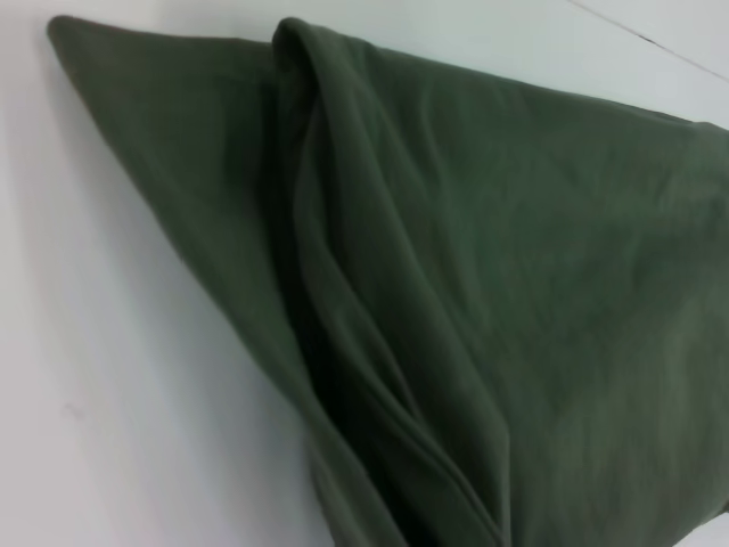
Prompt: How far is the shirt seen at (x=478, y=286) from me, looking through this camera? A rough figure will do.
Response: 11 in

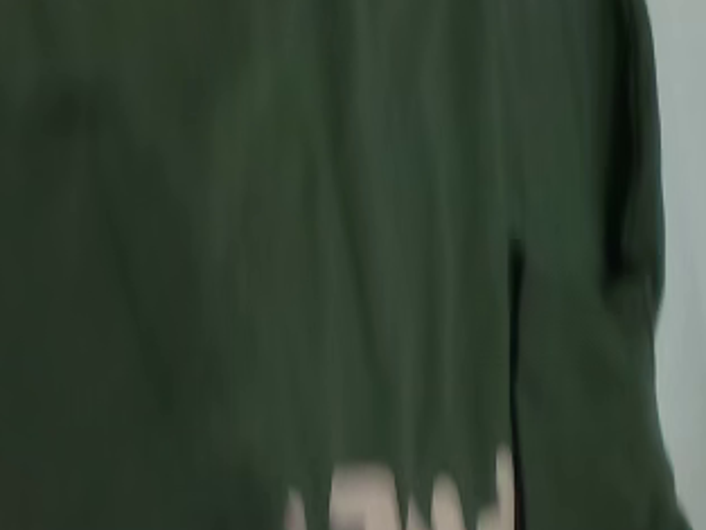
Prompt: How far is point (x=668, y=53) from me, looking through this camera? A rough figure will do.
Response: 27 in

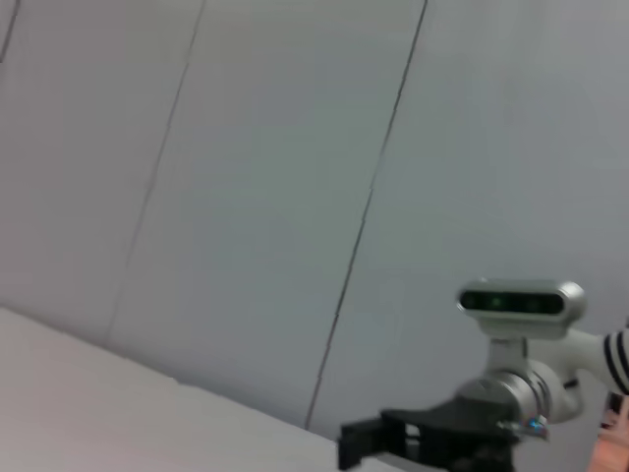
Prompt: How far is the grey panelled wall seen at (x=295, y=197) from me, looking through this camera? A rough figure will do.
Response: 37 in

